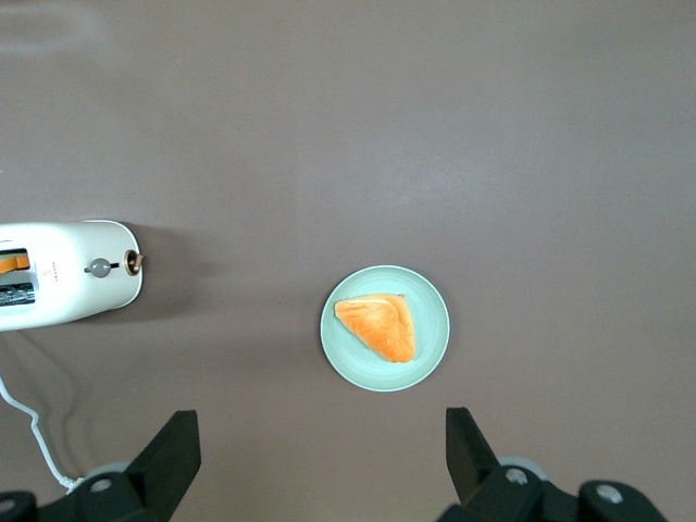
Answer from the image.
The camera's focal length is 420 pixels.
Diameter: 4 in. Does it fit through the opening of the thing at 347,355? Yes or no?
yes

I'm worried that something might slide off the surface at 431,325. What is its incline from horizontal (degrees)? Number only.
6

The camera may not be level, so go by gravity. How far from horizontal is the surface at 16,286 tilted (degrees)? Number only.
10

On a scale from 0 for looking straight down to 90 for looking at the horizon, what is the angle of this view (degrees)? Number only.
4

